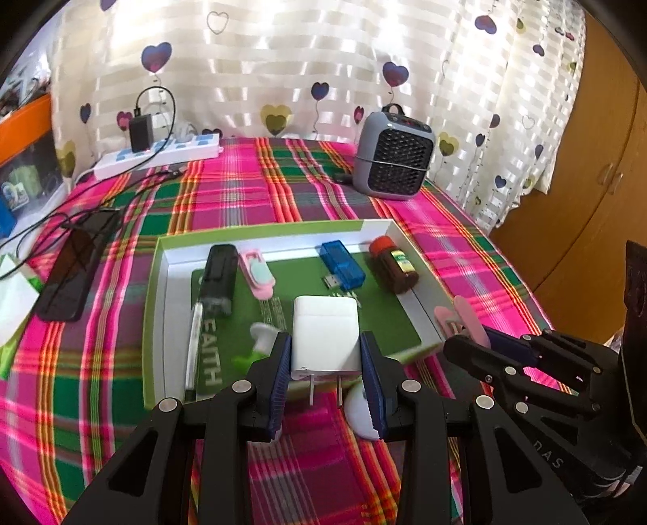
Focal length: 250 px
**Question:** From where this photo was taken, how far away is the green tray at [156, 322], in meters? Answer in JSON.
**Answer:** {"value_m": 0.151}

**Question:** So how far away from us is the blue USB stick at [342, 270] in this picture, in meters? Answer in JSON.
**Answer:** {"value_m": 0.223}

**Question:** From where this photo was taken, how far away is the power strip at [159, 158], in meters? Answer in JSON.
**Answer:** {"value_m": 0.327}

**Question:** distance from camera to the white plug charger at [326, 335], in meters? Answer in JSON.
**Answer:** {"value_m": 0.113}

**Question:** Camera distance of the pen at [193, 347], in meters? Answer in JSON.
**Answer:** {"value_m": 0.142}

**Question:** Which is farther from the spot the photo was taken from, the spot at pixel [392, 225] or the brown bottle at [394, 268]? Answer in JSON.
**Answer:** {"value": "spot at pixel [392, 225]"}

